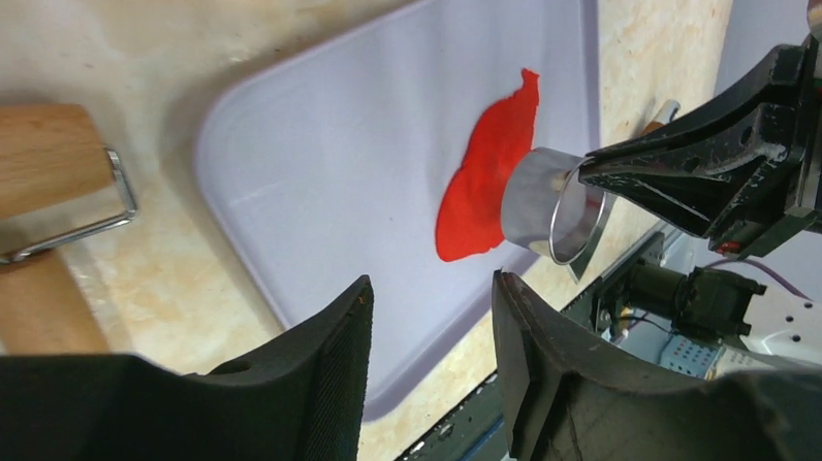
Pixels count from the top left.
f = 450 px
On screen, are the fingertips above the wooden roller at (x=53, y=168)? No.
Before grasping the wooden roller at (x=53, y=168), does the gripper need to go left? Yes.
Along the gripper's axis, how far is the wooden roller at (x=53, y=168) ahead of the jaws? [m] Approximately 0.010 meters.
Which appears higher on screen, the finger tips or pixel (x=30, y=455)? The finger tips.
